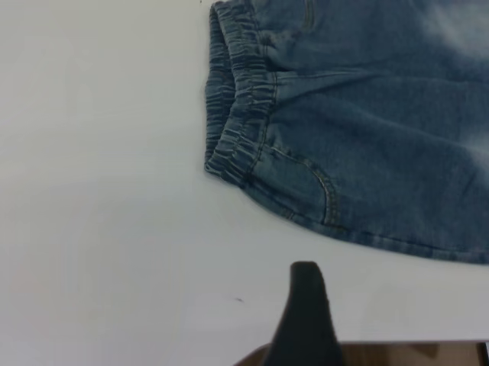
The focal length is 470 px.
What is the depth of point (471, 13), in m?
0.49
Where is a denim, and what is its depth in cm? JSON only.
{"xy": [348, 104], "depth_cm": 43.7}
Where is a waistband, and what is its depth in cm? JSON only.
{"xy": [240, 89], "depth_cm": 44.1}
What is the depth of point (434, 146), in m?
0.43
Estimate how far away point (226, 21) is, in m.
0.47
